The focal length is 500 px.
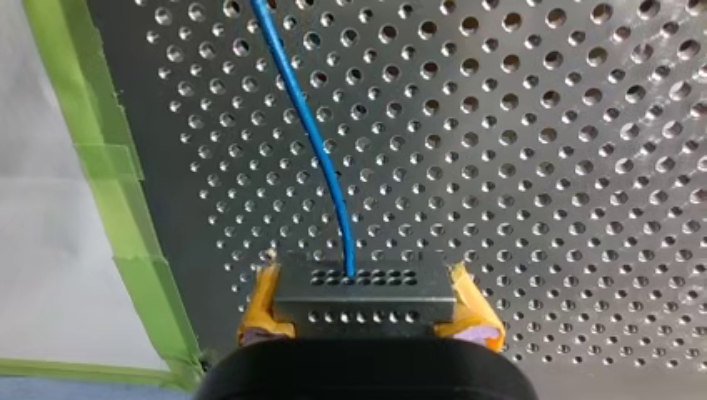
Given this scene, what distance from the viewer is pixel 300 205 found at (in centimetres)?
32.3

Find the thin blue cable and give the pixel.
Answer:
(312, 132)

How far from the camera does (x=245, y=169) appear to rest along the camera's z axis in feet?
1.033

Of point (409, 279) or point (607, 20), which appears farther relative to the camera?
point (607, 20)

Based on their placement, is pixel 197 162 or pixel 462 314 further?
pixel 197 162

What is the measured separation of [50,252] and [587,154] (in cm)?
38.8

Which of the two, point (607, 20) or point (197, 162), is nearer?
point (607, 20)

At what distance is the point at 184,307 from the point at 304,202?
5.87 inches

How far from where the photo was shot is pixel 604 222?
29.2 cm

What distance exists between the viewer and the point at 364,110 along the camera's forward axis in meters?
0.284

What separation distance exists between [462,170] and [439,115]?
0.036 m

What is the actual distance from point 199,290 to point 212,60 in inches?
7.08

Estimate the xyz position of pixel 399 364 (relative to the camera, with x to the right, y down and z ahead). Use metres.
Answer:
(0.007, 0.023, 0.079)

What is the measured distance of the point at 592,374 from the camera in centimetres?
35.8

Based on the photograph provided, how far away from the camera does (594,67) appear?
24.8 centimetres

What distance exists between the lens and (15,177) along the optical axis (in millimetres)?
359

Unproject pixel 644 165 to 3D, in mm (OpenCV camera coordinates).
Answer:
(155, -26, 270)

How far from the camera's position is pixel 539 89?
0.258m

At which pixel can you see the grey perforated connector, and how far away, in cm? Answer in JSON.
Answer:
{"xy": [366, 290], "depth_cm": 11.6}
